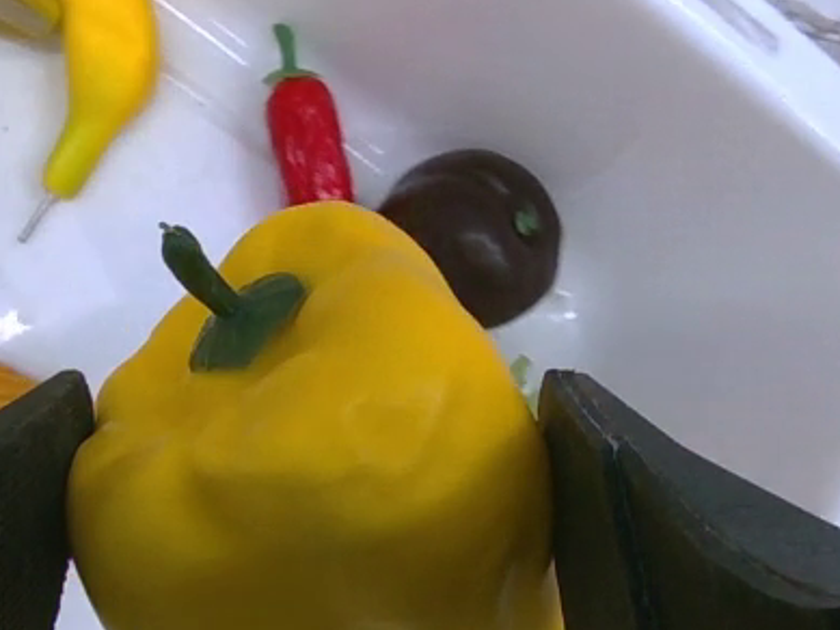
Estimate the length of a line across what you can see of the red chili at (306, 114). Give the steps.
Actual span ~ 2.4 cm
Edges: (266, 124), (335, 108)
Span in the image = sqrt((335 - 266)**2 + (124 - 108)**2) = 71 px
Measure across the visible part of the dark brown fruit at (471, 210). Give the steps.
Actual span ~ 6.0 cm
Edges: (425, 160), (548, 294)
Span in the image = sqrt((548 - 425)**2 + (294 - 160)**2) = 182 px
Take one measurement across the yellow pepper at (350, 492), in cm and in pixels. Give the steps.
Actual span ~ 6.4 cm
Edges: (69, 524), (548, 471)
Span in the image = sqrt((548 - 69)**2 + (524 - 471)**2) = 482 px
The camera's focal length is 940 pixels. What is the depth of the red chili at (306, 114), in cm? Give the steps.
Depth = focal length * actual span / span in the image = 940 * 2.4 / 71 = 31.8 cm
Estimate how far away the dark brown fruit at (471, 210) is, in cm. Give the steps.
Depth = focal length * actual span / span in the image = 940 * 6.0 / 182 = 31.0 cm
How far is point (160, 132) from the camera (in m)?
0.330
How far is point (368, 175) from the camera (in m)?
0.349
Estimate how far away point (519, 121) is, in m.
0.305
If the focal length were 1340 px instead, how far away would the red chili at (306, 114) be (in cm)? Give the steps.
Depth = focal length * actual span / span in the image = 1340 * 2.4 / 71 = 45.3 cm
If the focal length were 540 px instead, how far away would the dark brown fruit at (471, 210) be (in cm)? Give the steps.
Depth = focal length * actual span / span in the image = 540 * 6.0 / 182 = 17.8 cm
